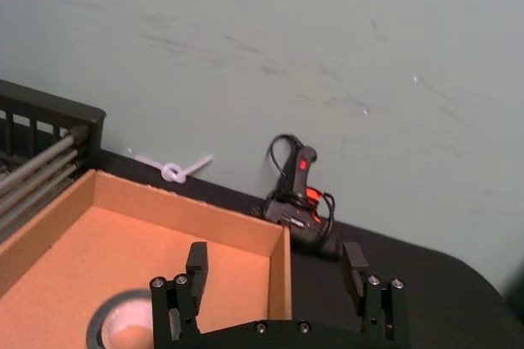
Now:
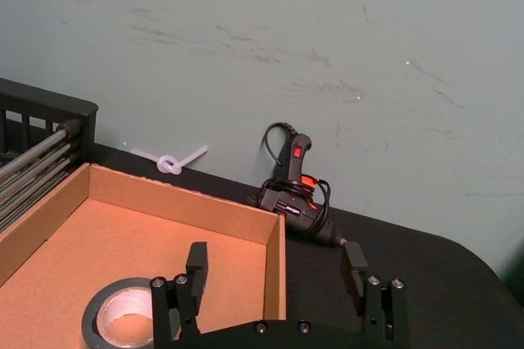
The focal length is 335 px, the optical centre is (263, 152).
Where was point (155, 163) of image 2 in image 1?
[159, 170]
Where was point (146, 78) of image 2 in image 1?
[154, 86]
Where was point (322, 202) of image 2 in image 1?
[326, 215]
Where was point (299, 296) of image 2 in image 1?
[303, 311]
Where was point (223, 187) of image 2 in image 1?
[226, 197]
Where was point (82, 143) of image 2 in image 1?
[89, 149]
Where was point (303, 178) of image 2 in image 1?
[308, 190]
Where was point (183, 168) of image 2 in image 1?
[187, 176]
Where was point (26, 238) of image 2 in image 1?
[31, 245]
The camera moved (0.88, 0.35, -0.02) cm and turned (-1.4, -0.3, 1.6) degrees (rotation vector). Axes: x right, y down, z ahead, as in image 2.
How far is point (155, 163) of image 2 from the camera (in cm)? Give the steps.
Same point in image 1: (159, 170)
Lens distortion: small
Without the rotation = (159, 170) rotated by (1.4, 0.3, -1.6) degrees = (161, 165)
Shift in x = 161 - 155 = 6 px, too small to triangulate
Depth by eye: about 42.7 cm
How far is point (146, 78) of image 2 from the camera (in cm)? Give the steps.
Same point in image 1: (154, 86)
Lens distortion: small
Without the rotation = (154, 86) rotated by (1.4, 0.3, -1.6) degrees = (153, 81)
Shift in x = 153 - 146 = 7 px, too small to triangulate
Depth by eye: about 39.0 cm
